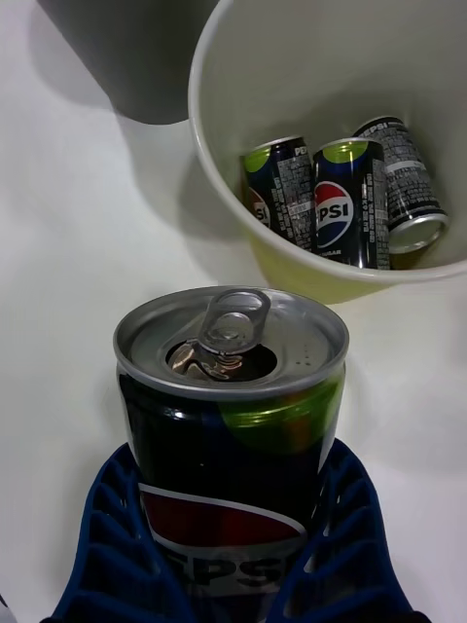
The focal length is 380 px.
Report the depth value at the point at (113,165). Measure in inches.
17.5 inches
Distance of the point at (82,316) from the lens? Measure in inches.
16.6 inches
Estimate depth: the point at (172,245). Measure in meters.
0.425 meters
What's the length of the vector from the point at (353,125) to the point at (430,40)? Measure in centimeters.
10.0 centimeters
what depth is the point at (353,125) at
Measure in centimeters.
36.3 centimeters
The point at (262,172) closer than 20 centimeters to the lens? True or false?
false
